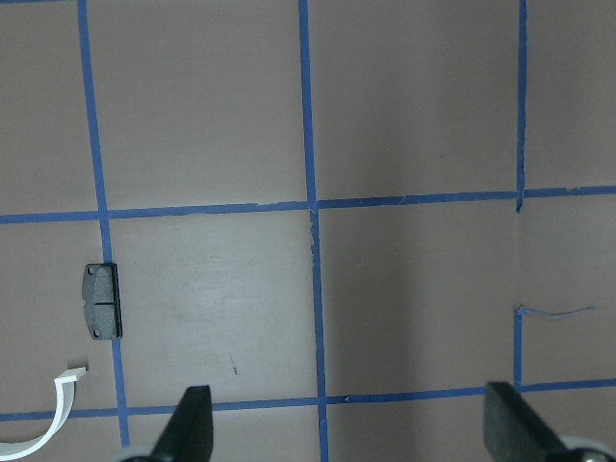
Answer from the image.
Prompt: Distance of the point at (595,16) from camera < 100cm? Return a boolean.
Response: true

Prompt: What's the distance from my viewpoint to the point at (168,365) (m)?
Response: That's 0.537m.

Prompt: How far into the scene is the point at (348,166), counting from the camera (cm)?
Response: I'd say 50.7cm.

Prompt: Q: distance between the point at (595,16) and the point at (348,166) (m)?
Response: That's roughly 0.310m.

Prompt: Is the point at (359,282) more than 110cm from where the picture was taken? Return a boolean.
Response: false

